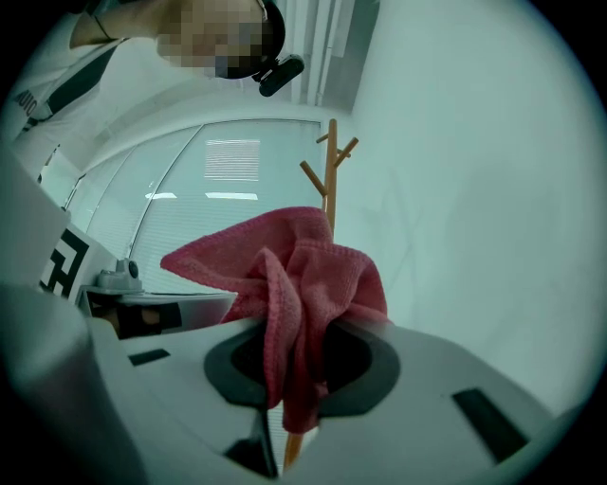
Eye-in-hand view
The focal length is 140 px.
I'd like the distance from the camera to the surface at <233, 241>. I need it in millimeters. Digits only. 97
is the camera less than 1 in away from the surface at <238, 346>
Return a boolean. False
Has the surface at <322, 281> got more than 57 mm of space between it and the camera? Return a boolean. True
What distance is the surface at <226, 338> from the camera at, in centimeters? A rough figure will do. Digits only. 6
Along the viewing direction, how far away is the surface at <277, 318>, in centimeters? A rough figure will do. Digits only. 8
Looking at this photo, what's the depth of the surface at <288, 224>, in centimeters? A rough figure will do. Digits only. 10
